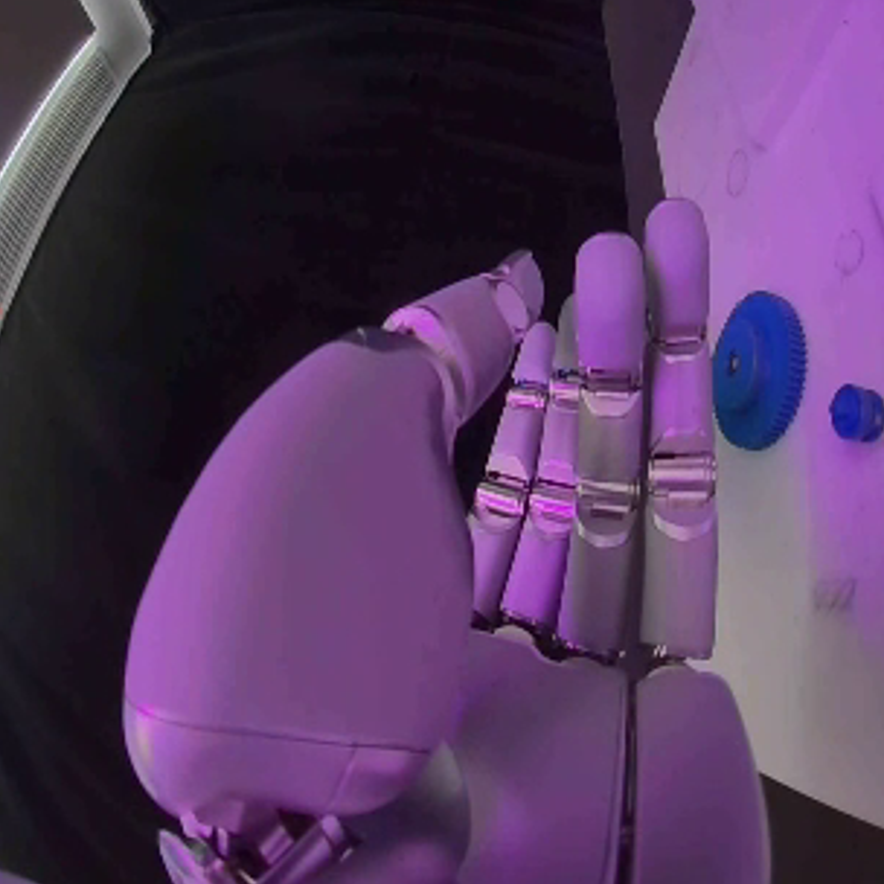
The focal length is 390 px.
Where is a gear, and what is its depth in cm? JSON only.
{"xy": [757, 367], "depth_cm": 12.6}
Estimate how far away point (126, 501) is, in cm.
67.4
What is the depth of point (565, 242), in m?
0.72
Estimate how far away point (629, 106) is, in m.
0.35
